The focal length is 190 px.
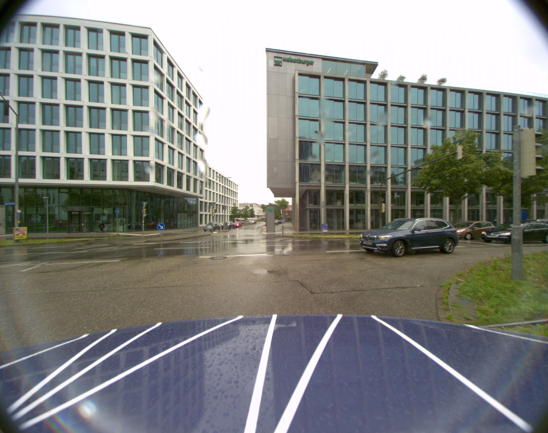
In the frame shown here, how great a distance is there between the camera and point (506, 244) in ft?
42.4

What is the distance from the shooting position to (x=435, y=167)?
20.5m

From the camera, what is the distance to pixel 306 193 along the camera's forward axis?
3486 cm

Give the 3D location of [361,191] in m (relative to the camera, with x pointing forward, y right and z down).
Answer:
(33.30, 14.99, -4.72)

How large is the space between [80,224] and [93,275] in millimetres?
29892

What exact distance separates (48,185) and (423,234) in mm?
39869

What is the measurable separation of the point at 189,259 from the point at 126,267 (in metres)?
2.22

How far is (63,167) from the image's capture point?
2471cm

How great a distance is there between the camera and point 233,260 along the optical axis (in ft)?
27.5

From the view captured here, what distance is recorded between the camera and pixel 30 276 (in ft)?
19.7

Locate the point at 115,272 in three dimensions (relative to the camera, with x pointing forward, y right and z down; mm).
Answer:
(6438, -5333, 1804)

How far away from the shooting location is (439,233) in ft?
28.6

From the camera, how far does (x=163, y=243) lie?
14.7m

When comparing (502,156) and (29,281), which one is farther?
(502,156)

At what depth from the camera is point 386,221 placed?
32137 mm

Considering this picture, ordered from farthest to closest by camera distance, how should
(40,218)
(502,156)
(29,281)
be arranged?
(40,218)
(502,156)
(29,281)

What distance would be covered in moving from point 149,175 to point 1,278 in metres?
23.7

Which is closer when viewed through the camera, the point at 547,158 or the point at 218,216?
the point at 547,158

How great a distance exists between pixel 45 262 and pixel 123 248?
4.22 m

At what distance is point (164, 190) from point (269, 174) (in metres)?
16.5

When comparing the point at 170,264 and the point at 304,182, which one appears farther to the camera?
the point at 304,182

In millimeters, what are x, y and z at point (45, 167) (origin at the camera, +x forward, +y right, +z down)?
(24858, -29673, -6630)

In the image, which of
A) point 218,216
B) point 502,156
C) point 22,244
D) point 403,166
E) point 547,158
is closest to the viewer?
point 22,244
